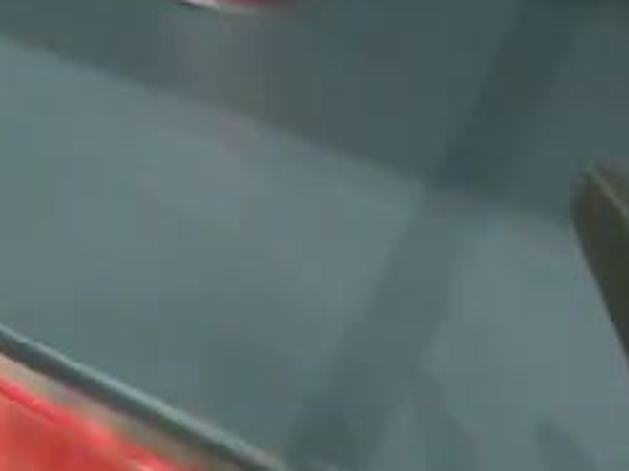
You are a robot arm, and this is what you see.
Query: Q: distance between point <601, 55> and point <290, 186>, in inches?
Result: 6.1 inches.
Query: which is deeper point <194, 351> or point <470, 227>
Result: Point <470, 227>.
Query: Could you estimate how far point <619, 202> is from the camera, in inches?
Result: 4.5 inches.
Query: Does point <290, 186> lie farther from the camera than point <601, 55>? Reply YES or NO.
Result: NO.
Query: distance camera point <143, 176>
In inches, please.
Result: 10.7 inches.
Query: Please report the distance between the lens and point <478, 168>. In inches, please.
Result: 11.5 inches.
Query: Length of the straight line joining point <478, 168> and point <619, 202>, in inches?
Result: 7.0 inches.
